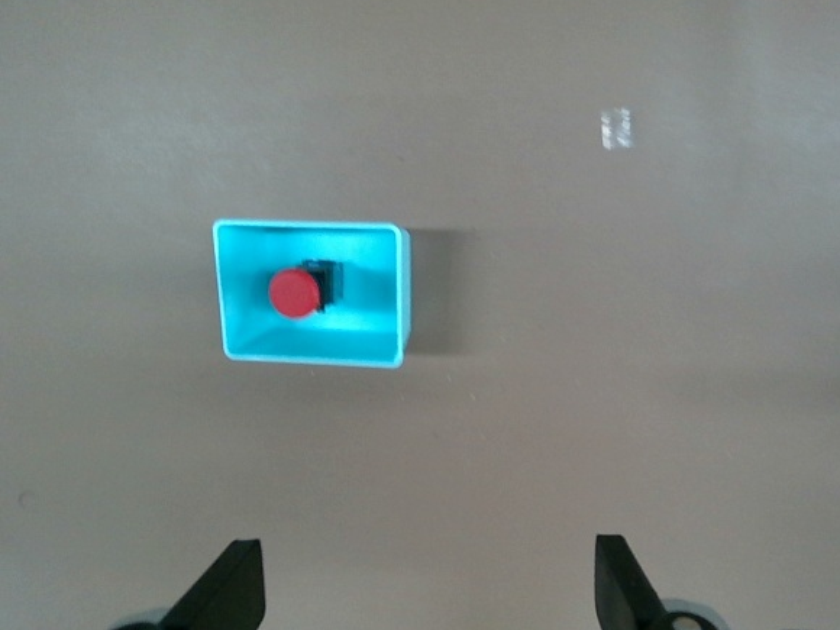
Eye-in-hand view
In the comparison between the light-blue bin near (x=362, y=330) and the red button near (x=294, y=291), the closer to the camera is the red button.
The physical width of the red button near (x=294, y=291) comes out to 0.039m.
